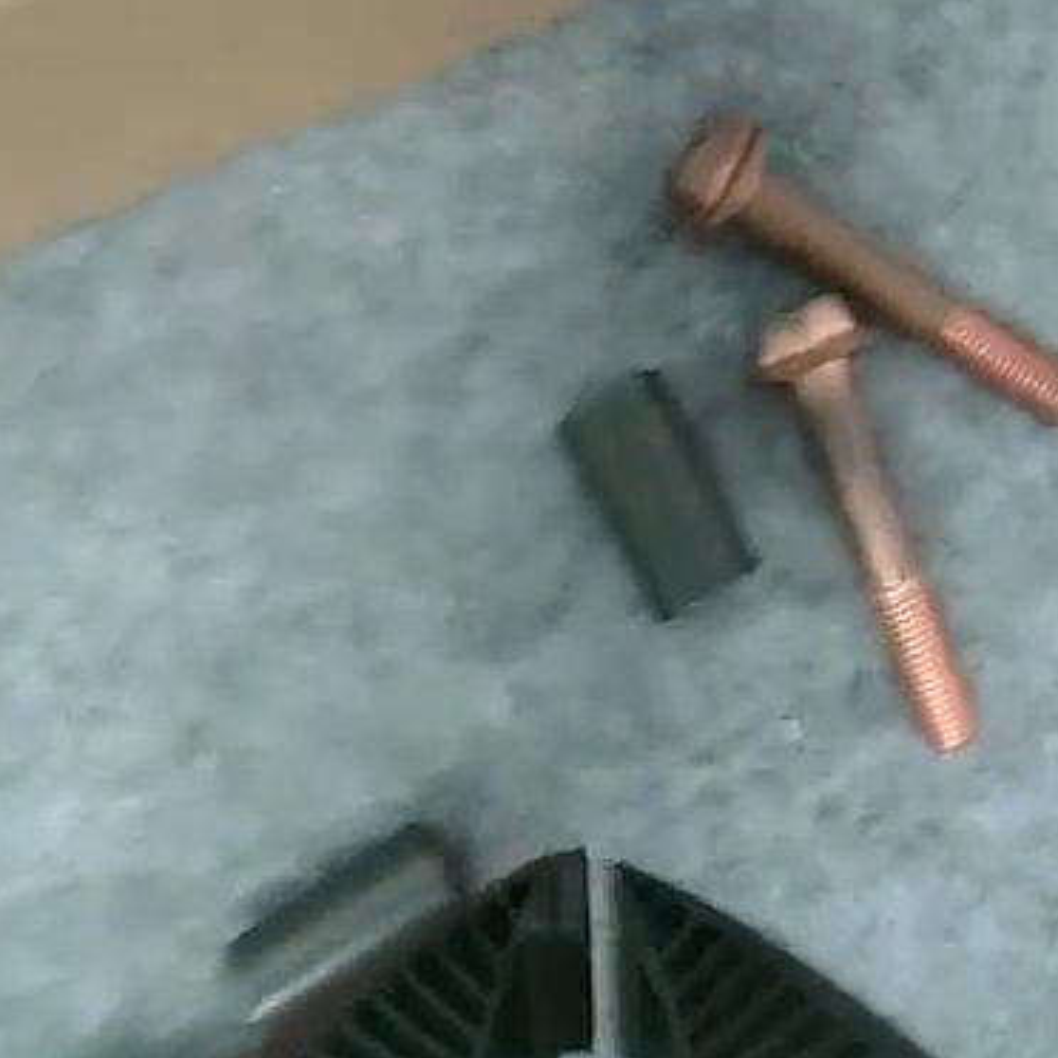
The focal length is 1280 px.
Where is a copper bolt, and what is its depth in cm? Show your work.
Location: (723, 189)
Opposite edges: (689, 148), (1049, 422)
Apparent size = sqrt((1049 - 689)**2 + (422 - 148)**2) = 452 px
Actual size ~ 7.2 cm
Distance = focal length * actual size / apparent size = 1280 * 7.2 / 452 = 20.4 cm
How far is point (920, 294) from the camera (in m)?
0.20
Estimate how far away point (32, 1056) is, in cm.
19.9
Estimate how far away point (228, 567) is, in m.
0.20
